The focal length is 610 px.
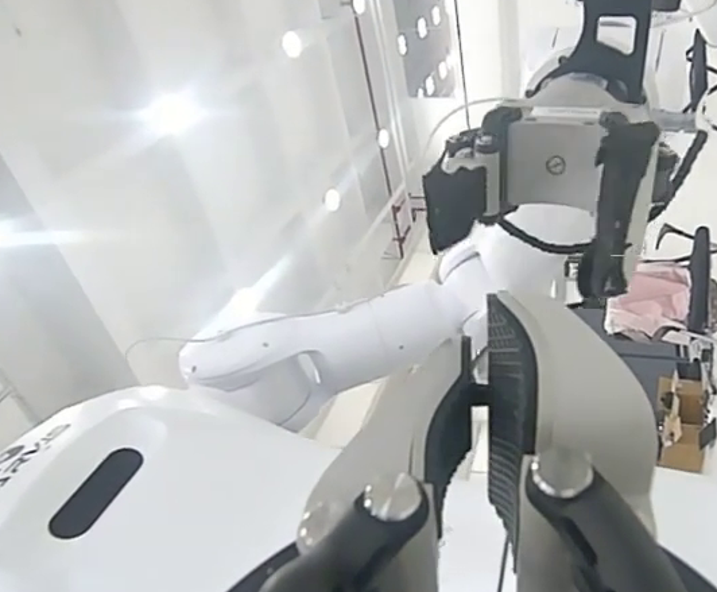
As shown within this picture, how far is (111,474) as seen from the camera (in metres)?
0.434

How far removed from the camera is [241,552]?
1.250 feet

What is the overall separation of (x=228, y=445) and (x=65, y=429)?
111 millimetres

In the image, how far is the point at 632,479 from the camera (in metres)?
0.085

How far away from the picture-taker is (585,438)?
8.8 cm

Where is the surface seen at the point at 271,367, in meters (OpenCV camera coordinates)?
(-0.079, 0.074, 0.627)

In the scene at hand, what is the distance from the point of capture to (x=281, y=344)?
2.076 feet

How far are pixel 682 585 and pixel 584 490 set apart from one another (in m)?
0.017

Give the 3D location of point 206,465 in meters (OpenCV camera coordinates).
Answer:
(-0.098, 0.118, 0.434)

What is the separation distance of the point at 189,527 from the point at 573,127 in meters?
0.329

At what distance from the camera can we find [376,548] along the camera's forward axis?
7.8 centimetres

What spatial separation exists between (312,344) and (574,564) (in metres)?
0.563

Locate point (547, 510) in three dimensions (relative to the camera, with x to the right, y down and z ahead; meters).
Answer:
(0.027, 0.030, 0.079)

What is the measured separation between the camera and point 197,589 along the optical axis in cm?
36.6

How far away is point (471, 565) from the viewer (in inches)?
12.96

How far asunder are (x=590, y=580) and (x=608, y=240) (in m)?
0.191

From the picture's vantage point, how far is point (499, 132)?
26.1 centimetres
